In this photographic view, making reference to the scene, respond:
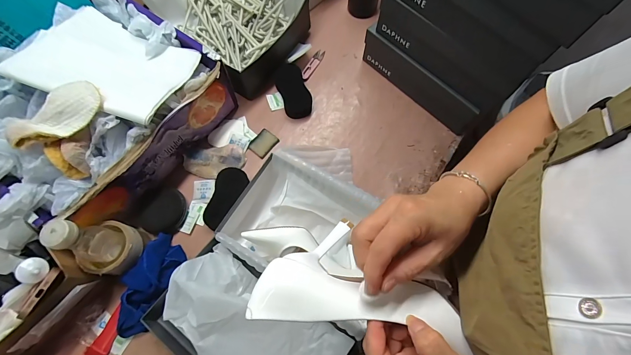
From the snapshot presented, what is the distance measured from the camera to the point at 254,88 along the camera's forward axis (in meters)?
0.676

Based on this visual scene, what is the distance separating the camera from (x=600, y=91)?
0.828 feet

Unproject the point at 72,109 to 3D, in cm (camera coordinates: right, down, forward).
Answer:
(-37.0, -10.4, 45.3)

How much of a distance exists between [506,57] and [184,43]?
56.5cm

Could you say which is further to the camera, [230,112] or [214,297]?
[230,112]

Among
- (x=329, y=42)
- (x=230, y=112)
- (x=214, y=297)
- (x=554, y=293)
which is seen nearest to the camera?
(x=554, y=293)

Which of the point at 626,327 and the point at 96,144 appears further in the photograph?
the point at 96,144

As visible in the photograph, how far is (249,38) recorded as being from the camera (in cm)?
68.0

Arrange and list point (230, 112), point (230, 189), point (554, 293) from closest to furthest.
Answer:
point (554, 293) → point (230, 189) → point (230, 112)

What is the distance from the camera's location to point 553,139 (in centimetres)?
24.3

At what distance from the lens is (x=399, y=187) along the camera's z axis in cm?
61.8

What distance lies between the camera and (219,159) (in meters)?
0.629

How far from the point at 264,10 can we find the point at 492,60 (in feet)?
1.752

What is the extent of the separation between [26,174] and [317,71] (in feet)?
1.888

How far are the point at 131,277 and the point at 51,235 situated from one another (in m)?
0.148

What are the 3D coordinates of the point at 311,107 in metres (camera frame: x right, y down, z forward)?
(-0.009, -0.161, 0.682)

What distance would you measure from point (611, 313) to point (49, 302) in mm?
652

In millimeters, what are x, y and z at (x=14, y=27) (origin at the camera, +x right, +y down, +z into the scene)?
(-507, -253, 503)

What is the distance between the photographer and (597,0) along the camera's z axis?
0.331 meters

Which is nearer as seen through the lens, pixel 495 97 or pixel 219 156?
pixel 495 97

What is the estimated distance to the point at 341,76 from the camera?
28.44 inches

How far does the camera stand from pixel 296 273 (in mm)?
273

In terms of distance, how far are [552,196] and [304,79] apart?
586 mm
